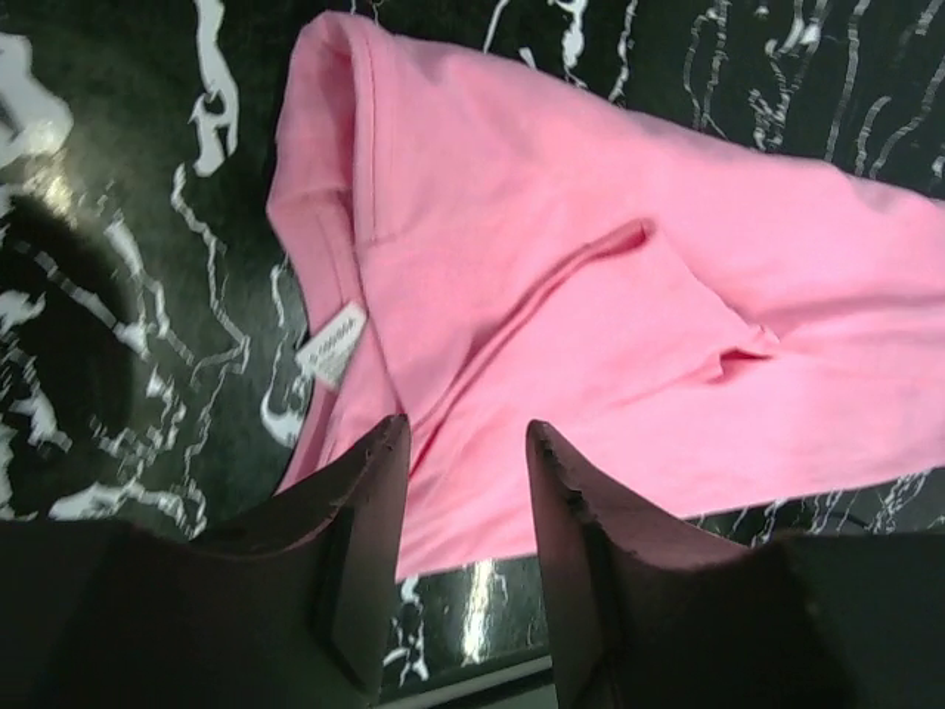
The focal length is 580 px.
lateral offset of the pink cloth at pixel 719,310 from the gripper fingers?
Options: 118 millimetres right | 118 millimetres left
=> 118 millimetres right
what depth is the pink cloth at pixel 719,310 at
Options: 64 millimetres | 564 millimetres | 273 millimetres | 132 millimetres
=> 273 millimetres
